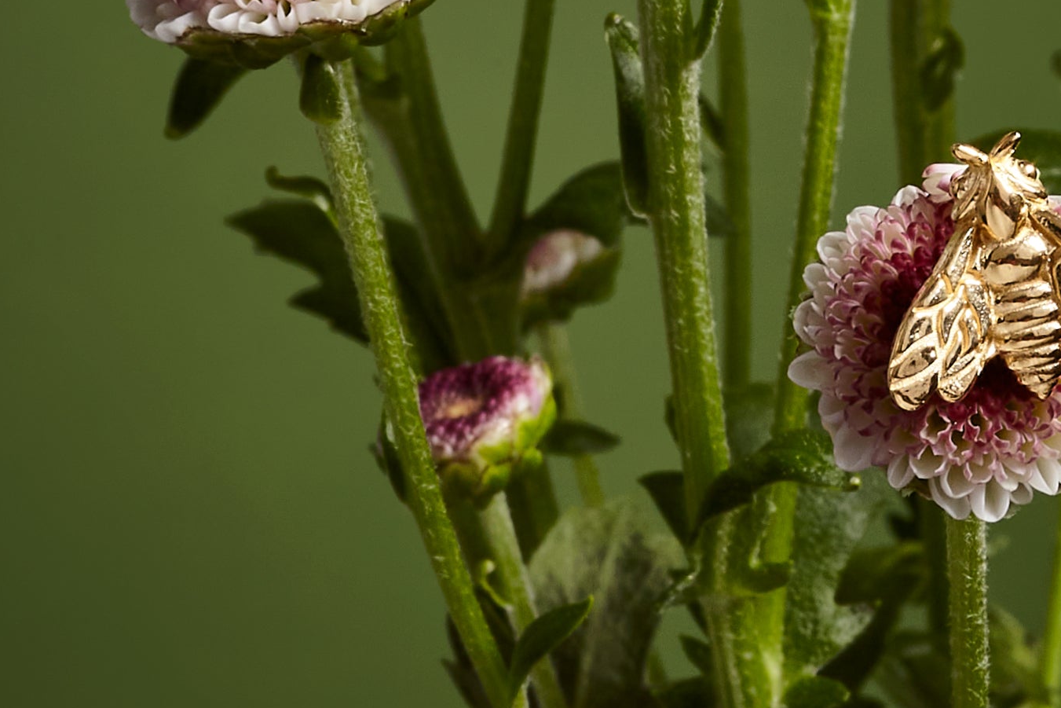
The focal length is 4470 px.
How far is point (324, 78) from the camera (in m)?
0.29
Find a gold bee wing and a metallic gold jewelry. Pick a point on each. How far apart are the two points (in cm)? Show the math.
Gold bee wing: at (946, 330), depth ≈ 25.5 cm
Metallic gold jewelry: at (1019, 290), depth ≈ 25.7 cm
Offset across the image ≈ 0.5 cm
Depth offset = 25.7 − 25.5 = 0.2 cm
Total distance = √(offset across the image² + depth offset²) = √(0.5² + 0.2²) = 0.5 cm
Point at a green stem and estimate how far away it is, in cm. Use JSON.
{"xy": [444, 537], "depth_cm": 29.9}
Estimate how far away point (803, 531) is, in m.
0.32
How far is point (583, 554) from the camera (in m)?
0.34
